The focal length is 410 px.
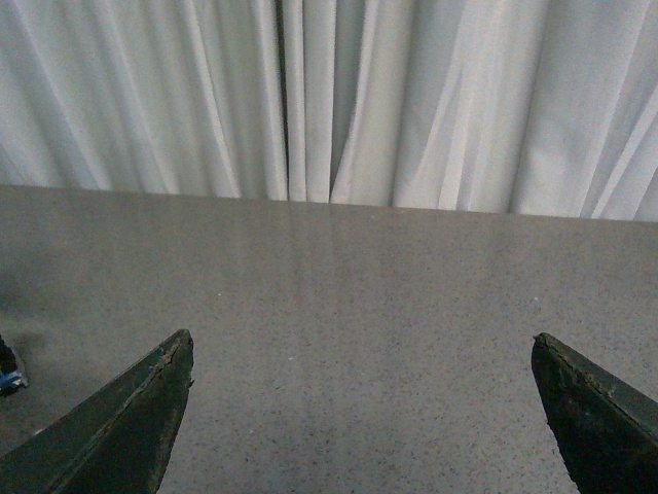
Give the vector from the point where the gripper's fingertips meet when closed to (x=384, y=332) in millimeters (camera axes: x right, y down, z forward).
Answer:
(47, 59, 312)

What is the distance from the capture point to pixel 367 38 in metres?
0.513

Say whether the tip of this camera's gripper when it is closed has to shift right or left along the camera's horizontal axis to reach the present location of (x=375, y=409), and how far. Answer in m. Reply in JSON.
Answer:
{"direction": "right", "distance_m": 0.030}

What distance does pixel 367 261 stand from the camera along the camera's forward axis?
52.4 cm

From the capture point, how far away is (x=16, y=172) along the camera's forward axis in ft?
2.497

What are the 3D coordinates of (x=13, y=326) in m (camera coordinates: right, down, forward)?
(-0.342, 0.081, 0.440)

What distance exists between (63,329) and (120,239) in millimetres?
192

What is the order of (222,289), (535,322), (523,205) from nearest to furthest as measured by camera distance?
(535,322) → (222,289) → (523,205)

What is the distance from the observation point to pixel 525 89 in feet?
1.754

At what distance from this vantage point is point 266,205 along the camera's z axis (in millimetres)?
677

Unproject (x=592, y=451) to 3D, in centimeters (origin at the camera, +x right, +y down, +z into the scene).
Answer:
(5.1, 3.8, 7.8)

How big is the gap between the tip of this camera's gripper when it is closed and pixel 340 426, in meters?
0.251

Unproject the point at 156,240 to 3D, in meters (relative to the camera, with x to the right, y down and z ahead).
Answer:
(-0.249, -0.017, 0.589)

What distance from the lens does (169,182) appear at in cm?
73.2

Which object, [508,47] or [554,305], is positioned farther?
[508,47]

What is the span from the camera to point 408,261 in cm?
52.1

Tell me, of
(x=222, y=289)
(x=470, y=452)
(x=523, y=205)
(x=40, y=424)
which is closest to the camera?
(x=470, y=452)

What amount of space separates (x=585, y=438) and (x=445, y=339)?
33.4 cm

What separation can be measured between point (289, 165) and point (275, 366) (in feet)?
1.188

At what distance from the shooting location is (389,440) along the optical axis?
31.1 centimetres

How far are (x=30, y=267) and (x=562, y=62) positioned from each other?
726 millimetres

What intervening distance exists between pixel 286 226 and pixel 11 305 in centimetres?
35.0

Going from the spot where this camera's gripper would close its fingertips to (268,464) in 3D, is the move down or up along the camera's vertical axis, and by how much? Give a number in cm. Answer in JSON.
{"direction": "down", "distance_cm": 13.3}

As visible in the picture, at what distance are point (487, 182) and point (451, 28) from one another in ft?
0.768

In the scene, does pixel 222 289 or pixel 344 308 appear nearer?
pixel 344 308

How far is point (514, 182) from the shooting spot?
0.608 m

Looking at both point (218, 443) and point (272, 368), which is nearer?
point (218, 443)
